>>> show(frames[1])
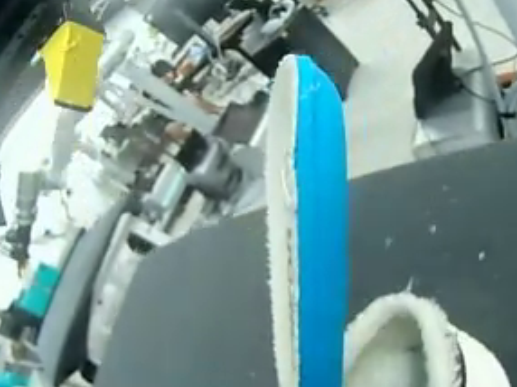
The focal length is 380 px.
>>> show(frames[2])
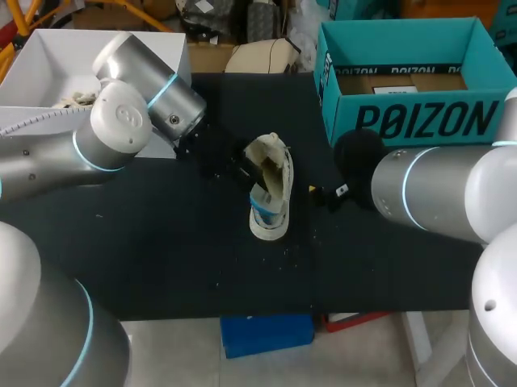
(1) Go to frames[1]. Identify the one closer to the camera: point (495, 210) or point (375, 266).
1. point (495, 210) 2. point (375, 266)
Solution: 1.
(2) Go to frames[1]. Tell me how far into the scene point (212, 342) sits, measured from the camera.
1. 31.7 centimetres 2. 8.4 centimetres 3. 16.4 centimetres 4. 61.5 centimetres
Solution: 1.
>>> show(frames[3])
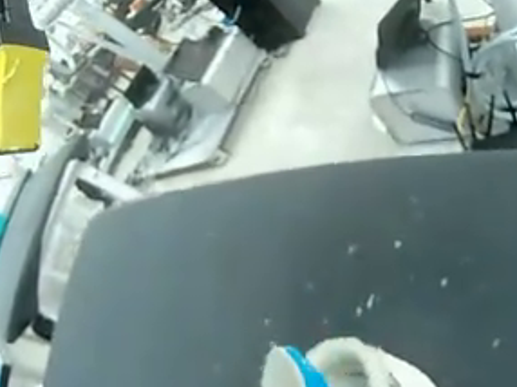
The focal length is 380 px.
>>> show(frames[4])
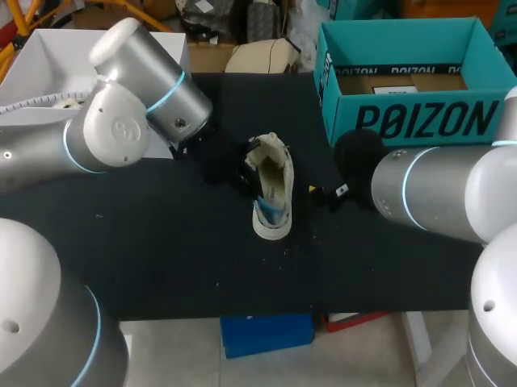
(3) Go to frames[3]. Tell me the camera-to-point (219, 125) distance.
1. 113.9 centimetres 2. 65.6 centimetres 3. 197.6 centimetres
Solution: 3.
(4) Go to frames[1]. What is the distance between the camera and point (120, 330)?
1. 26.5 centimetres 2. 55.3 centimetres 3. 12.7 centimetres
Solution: 2.
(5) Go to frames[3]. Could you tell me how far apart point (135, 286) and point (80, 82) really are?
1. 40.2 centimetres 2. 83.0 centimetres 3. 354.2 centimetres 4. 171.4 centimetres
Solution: 3.
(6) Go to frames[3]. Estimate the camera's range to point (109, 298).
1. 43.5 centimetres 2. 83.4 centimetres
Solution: 1.
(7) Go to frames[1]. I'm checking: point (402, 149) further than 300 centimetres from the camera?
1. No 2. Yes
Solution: 1.
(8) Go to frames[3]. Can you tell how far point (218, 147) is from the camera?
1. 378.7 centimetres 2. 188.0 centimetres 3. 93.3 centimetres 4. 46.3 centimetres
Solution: 2.
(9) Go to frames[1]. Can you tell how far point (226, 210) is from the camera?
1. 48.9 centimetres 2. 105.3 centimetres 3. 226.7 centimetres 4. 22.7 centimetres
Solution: 3.
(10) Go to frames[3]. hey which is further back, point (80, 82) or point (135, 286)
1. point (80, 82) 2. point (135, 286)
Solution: 1.
